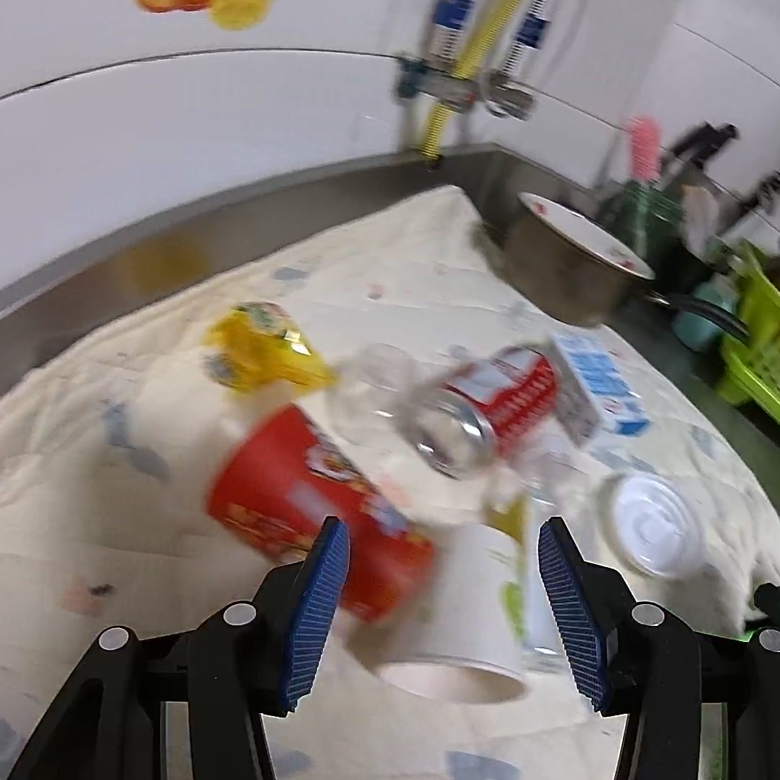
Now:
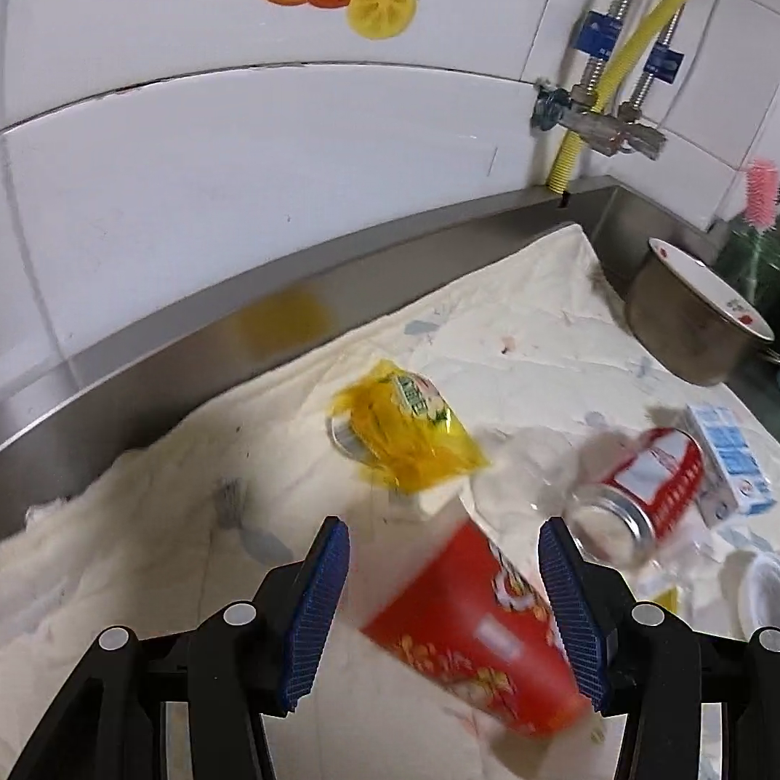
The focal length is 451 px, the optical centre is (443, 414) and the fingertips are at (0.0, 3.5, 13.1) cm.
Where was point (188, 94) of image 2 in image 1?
[87, 86]
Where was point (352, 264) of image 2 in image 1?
[224, 212]
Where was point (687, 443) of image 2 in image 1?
[537, 359]
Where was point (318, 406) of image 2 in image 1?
[194, 339]
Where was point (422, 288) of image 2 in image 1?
[288, 239]
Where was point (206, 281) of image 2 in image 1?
[103, 231]
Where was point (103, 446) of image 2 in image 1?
[14, 364]
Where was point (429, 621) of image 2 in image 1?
[250, 490]
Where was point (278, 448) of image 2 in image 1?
[159, 374]
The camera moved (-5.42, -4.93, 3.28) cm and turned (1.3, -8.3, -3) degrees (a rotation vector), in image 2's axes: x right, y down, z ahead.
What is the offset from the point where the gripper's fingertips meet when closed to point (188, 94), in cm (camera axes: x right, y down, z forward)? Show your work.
Same point in image 1: (87, 86)
Lens distortion: too large to triangulate
Depth by eye ≈ 12.0 cm
Right of the camera ≈ -9.9 cm
Down from the camera ≈ -12.4 cm
From the fingertips = (right, down, depth) - fingertips = (-9.9, -12.4, 12.0) - (0.0, 3.5, 13.1) = (-9.9, -15.9, -1.1) cm
Between the fingers? no
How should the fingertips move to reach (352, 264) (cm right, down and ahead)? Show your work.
Same point in image 1: (224, 212)
Lens distortion: too large to triangulate
Depth by eye ≈ 24.3 cm
Right of the camera ≈ -5.2 cm
Down from the camera ≈ -8.5 cm
From the fingertips = (right, down, depth) - fingertips = (-5.2, -8.5, 24.3) - (0.0, 3.5, 13.1) = (-5.2, -12.0, 11.2) cm
Between the fingers? no
